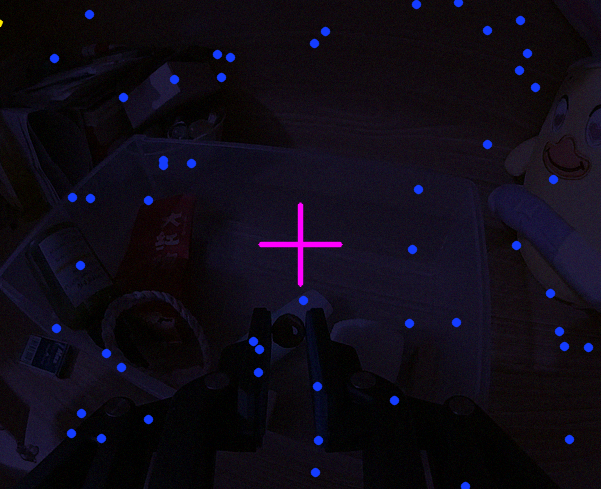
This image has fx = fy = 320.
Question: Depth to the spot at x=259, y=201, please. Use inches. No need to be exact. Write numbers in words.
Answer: nine inches

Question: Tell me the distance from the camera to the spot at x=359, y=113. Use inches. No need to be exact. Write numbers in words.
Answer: eleven inches

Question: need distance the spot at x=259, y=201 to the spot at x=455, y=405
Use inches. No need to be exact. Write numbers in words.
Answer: eight inches

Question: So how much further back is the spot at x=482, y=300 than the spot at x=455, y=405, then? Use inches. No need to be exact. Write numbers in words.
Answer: two inches

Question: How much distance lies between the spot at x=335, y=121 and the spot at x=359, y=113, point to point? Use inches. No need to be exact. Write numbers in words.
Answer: one inch

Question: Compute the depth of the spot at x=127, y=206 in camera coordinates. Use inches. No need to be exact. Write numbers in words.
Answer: nine inches

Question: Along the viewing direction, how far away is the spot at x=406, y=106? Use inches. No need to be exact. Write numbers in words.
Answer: ten inches

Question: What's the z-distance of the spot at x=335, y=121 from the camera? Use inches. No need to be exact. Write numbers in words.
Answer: twelve inches

